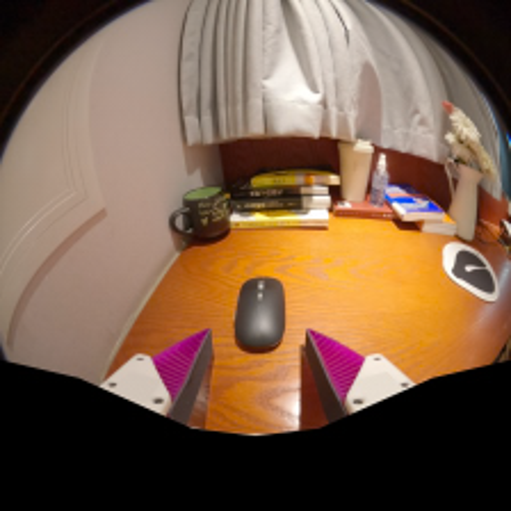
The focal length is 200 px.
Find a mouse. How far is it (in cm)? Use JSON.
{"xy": [258, 320], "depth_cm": 20.8}
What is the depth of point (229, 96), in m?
0.307
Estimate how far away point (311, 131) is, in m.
0.289
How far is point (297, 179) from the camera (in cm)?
42.3
